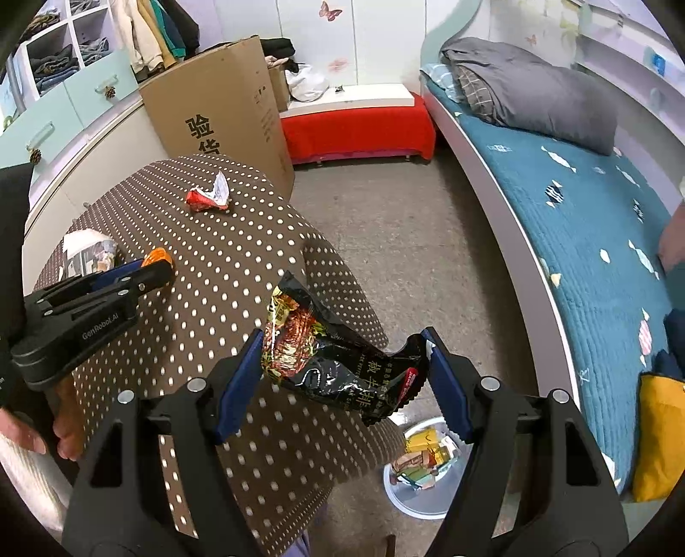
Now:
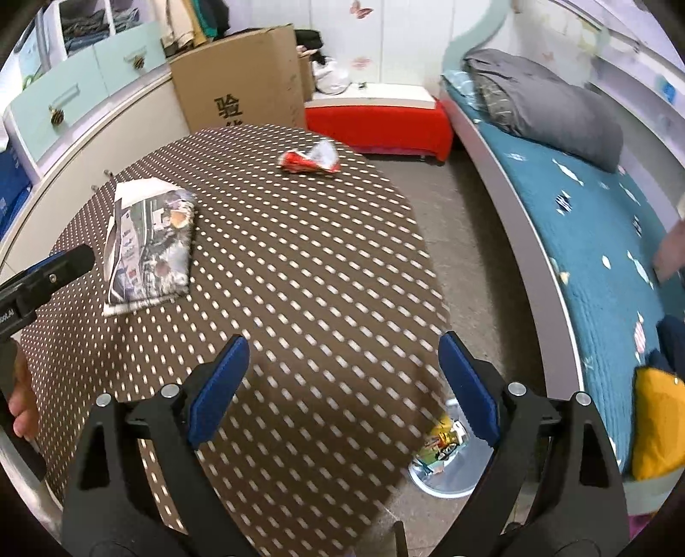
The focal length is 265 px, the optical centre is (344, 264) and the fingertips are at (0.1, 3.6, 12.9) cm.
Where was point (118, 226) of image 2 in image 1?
[67, 275]
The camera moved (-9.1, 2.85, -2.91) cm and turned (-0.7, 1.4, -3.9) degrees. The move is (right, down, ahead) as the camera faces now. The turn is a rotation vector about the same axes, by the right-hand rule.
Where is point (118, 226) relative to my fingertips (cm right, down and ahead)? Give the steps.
Same point in image 1: (67, 275)
Lens distortion: too large to triangulate
Depth ≈ 19.2 cm
Right of the camera ≈ -22.7 cm
Down from the camera ≈ -3.8 cm
From the fingertips = (right, down, depth) - fingertips = (-22.7, -3.8, 19.2) - (0.1, 3.6, 12.9) = (-22.8, -7.4, 6.3) cm
If I closed now, would that point be between the fingertips? no
